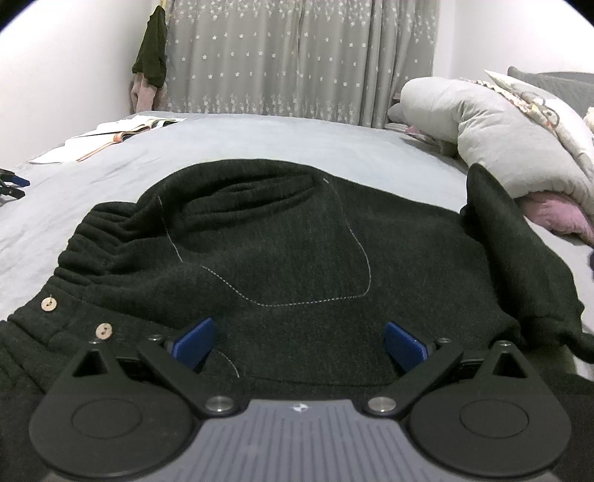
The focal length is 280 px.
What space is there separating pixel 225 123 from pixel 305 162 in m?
0.585

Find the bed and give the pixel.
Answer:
[260,141]

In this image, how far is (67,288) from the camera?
13.1 cm

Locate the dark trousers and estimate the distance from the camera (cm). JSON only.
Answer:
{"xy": [297, 252], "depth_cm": 19.7}

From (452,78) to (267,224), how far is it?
8.420 ft

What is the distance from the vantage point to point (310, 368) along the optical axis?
0.139 meters

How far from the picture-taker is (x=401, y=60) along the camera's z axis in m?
1.743

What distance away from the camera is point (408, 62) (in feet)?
5.817

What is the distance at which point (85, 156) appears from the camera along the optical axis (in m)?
0.534

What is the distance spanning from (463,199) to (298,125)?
2.245 ft

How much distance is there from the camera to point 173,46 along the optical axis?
5.375 ft

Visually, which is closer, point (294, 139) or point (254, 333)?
point (254, 333)

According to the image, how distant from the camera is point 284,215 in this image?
0.734ft

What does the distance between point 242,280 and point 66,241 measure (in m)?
0.216

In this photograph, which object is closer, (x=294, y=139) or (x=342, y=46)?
(x=294, y=139)

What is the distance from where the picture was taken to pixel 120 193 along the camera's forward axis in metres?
0.320

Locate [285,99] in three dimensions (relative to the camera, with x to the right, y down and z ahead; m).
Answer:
(-0.110, -1.256, 1.937)

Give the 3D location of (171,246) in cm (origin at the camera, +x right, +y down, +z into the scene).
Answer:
(-9.4, -0.9, 18.9)

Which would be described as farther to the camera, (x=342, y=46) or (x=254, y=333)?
(x=342, y=46)
